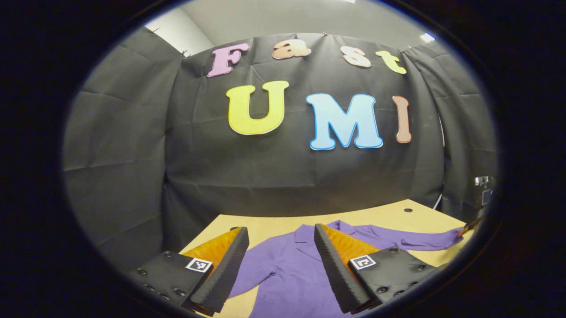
Operator: What distance separates the purple button-up shirt near (x=283, y=271) from the camera? Reply in plain English.
Robot: Approximately 324 millimeters.
Operator: what depth is the wooden table near (x=270, y=224) at
Reply in plain English.
Robot: 664 millimeters or so.
Operator: The purple button-up shirt near (x=283, y=271) and the point at (x=299, y=61): distance? Reply in plain English.
Robot: About 1192 millimeters apart.
Operator: In this picture, how far from the camera is the point at (x=301, y=210)? Reply in plain English.
Robot: 758 millimeters from the camera.
Operator: What's the length of the vector from the wooden table near (x=270, y=224) to the point at (x=228, y=67)? Reply in plain English.
Robot: 1179 millimeters or so.
Operator: What distance separates the point at (x=209, y=186) from the camera? Reply in plain English.
Robot: The depth is 787 millimeters.
Operator: What's the camera's distance to the point at (x=299, y=61)? Reply in plain English.
Robot: Close to 736 millimeters.
Operator: how far apart the point at (x=176, y=127) and the point at (x=312, y=156)
Reply in plain English.
Robot: About 922 millimeters.
